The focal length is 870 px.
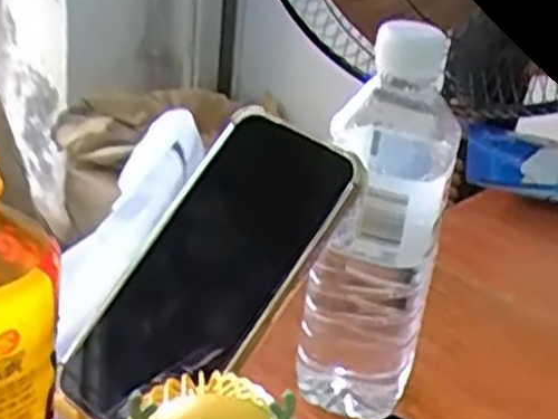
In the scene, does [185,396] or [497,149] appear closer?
[185,396]

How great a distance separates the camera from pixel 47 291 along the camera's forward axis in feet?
1.040

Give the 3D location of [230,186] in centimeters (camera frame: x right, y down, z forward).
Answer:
(-2.4, -1.2, 43.2)

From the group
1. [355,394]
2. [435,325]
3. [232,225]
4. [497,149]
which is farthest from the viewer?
[497,149]

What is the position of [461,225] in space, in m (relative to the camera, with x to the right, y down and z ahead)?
(0.147, 0.013, 0.701)

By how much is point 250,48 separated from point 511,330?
104.3cm

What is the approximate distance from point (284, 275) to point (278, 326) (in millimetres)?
92

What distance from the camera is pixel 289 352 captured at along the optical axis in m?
0.494

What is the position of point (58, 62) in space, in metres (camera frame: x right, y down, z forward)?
(-0.416, -0.278, 1.670)

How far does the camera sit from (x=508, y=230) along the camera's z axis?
715 mm

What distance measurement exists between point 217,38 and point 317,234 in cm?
116.0

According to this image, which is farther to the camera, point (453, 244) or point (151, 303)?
point (453, 244)

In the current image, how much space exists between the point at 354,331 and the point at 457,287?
0.185 metres

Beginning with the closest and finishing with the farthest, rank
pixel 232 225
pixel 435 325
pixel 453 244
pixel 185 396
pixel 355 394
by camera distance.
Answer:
pixel 185 396 → pixel 232 225 → pixel 355 394 → pixel 435 325 → pixel 453 244

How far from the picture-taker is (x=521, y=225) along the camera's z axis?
0.728 meters

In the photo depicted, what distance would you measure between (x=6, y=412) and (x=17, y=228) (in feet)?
0.249

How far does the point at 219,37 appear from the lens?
4.956 feet

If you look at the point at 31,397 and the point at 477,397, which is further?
the point at 477,397

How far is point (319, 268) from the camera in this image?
0.483 metres

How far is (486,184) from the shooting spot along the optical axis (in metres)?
0.757

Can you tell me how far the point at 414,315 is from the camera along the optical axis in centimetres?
44.8

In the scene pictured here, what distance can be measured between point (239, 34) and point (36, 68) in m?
0.444

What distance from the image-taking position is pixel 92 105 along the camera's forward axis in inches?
55.75
